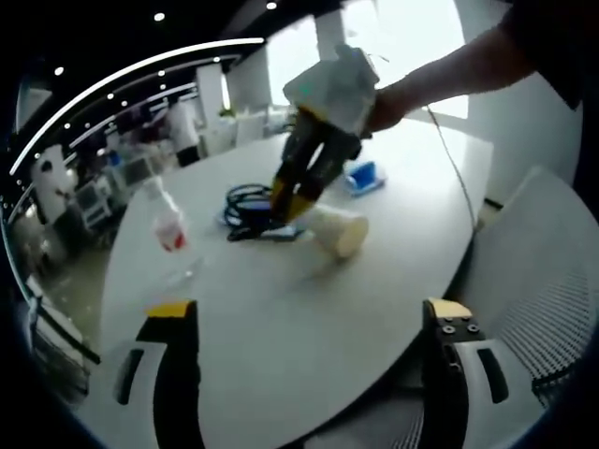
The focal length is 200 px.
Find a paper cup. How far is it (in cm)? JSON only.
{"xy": [340, 229], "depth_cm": 28.6}
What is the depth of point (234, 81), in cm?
454.8
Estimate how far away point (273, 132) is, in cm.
277.4
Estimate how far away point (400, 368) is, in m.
0.157
